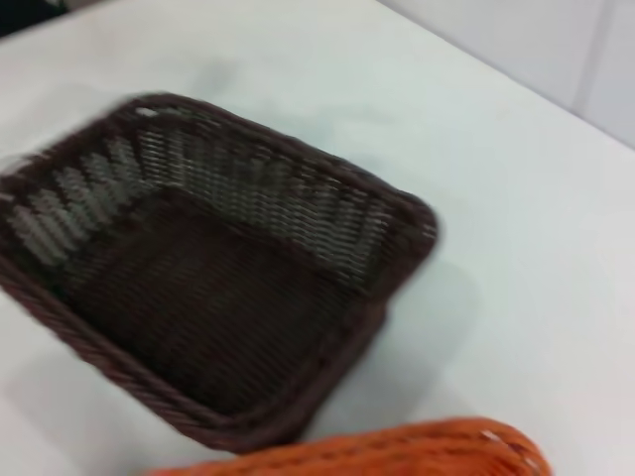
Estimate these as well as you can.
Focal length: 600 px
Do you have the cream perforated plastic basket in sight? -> no
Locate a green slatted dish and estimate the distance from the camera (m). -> no green slatted dish in this image
Of the two, pixel (92,439) and pixel (165,246), which is closest to the camera? -> pixel (92,439)
